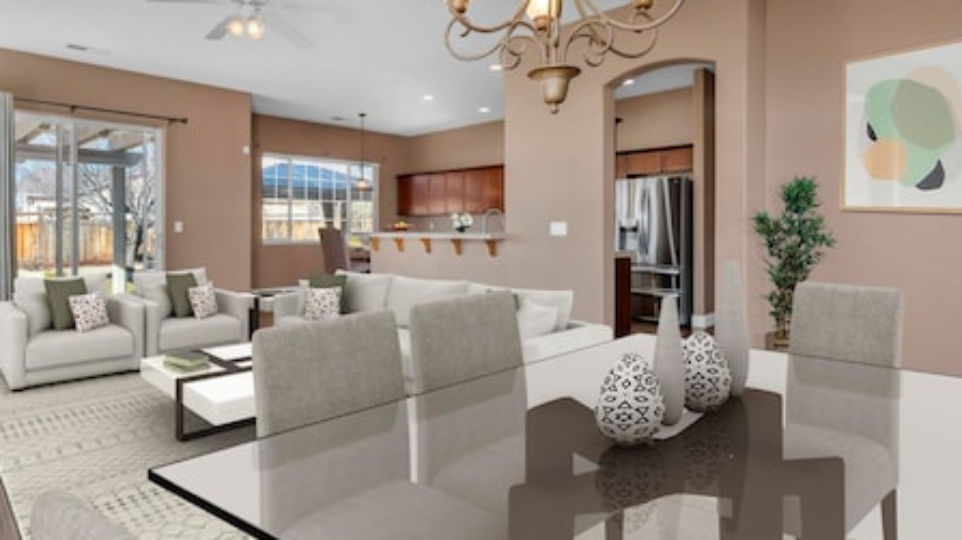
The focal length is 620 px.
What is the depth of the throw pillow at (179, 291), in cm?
508.6
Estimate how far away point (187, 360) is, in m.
3.69
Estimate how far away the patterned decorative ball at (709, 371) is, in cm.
164.7
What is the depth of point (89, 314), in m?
4.49
